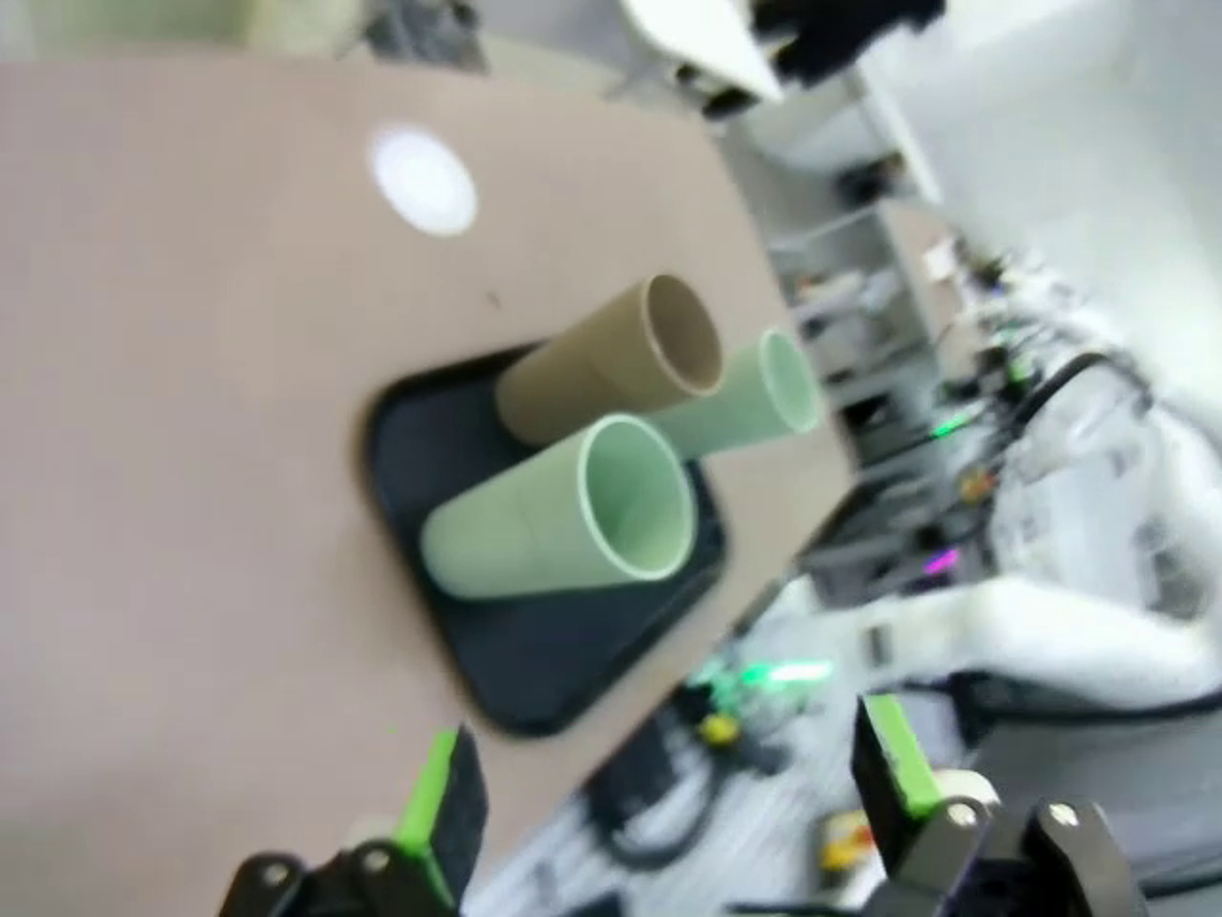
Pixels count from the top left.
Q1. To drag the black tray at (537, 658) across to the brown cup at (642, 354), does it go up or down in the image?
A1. up

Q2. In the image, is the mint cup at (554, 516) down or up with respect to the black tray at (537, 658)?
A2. up

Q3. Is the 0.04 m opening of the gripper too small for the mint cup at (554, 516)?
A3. Yes

